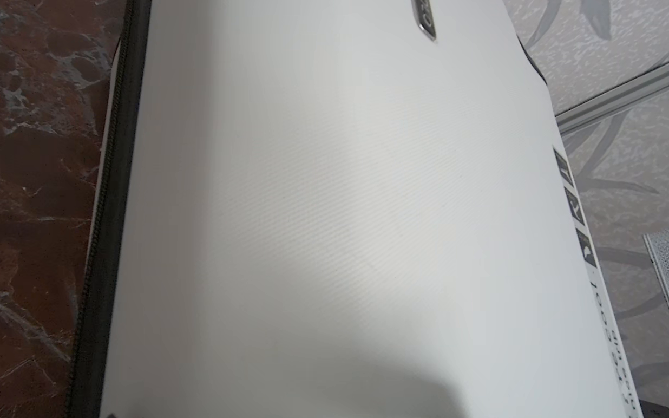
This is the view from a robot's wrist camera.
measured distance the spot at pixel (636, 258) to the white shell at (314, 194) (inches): 32.2
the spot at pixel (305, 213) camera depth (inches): 3.6
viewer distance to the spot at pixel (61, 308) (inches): 8.2
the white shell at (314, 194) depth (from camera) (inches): 3.7
